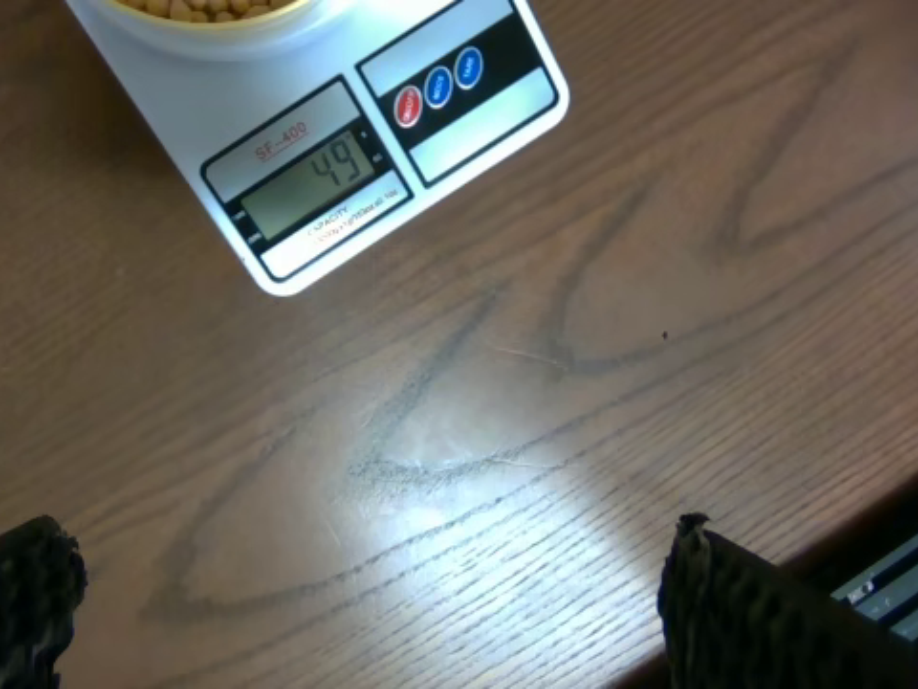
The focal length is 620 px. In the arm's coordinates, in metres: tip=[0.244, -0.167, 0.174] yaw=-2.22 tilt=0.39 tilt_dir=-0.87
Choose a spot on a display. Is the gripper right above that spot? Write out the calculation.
Display: at (324, 175)
Going straight down, the gripper lands at: (339, 391)
Gap right in the image ≈ -0.007 m
Gap up in the image ≈ 0.090 m
Image right, in the arm's axes = (cos(yaw), sin(yaw)) = (cos(-2.22), sin(-2.22)) = (-0.605, -0.797)
Image up, in the arm's axes = (-sin(yaw), cos(yaw)) = (0.797, -0.605)
Move = gap right × image right + gap up × image up = -0.007 × (-0.605, -0.797) + 0.090 × (0.797, -0.605) = (0.076, -0.049) m
New position = tip + move = (0.244, -0.167) + (0.076, -0.049) = (0.320, -0.216) m
Distance to move = √(0.076² + (-0.049)²) = 0.090 m
Lined up (within 0.02 m)? 0.090 ≥ 0.02, so no
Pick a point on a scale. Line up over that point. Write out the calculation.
Scale: at (324, 136)
Going straight down, the gripper lands at: (339, 391)
Gap right in the image ≈ -0.006 m
Gap up in the image ≈ 0.104 m
Image right, in the arm's axes = (cos(yaw), sin(yaw)) = (cos(-2.22), sin(-2.22)) = (-0.605, -0.797)
Image up, in the arm's axes = (-sin(yaw), cos(yaw)) = (0.797, -0.605)
Move = gap right × image right + gap up × image up = -0.006 × (-0.605, -0.797) + 0.104 × (0.797, -0.605) = (0.087, -0.058) m
New position = tip + move = (0.244, -0.167) + (0.087, -0.058) = (0.331, -0.225) m
Distance to move = √(0.087² + (-0.058)²) = 0.105 m
Lined up already (within 0.02 m)? 0.105 ≥ 0.02, so no
